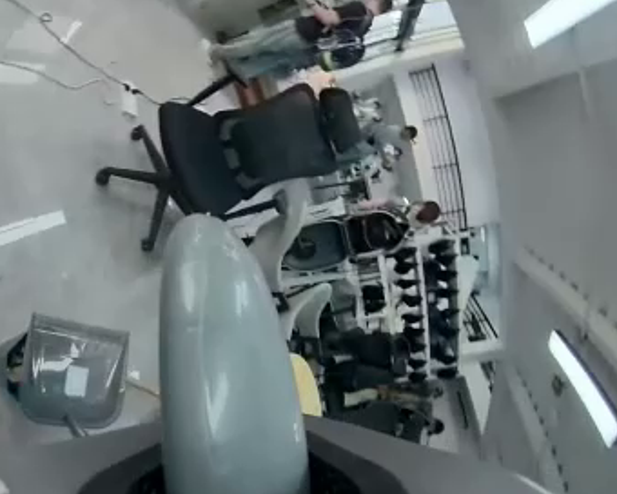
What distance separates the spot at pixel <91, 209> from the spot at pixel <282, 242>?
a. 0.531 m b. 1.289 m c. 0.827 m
c. 0.827 m
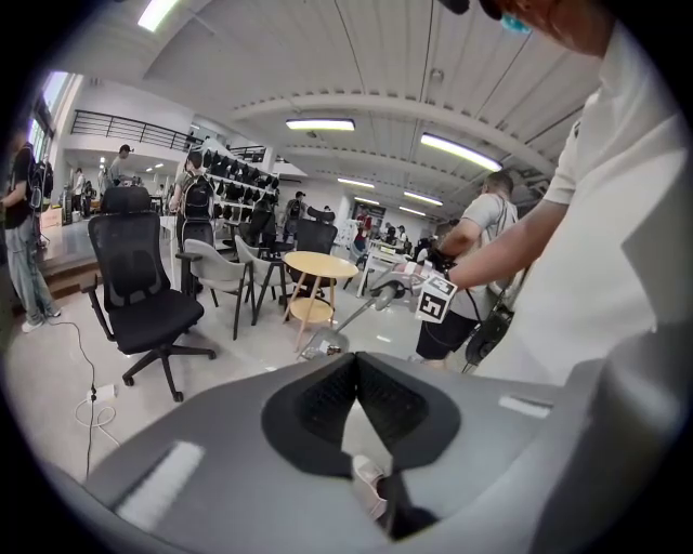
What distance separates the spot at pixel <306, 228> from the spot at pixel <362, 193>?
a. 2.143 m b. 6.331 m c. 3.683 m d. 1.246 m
c. 3.683 m
